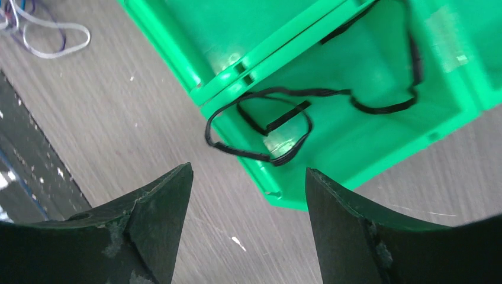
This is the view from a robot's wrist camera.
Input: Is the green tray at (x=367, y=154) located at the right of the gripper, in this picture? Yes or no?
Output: Yes
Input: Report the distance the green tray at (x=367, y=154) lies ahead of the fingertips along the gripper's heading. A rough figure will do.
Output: 5 centimetres forward.
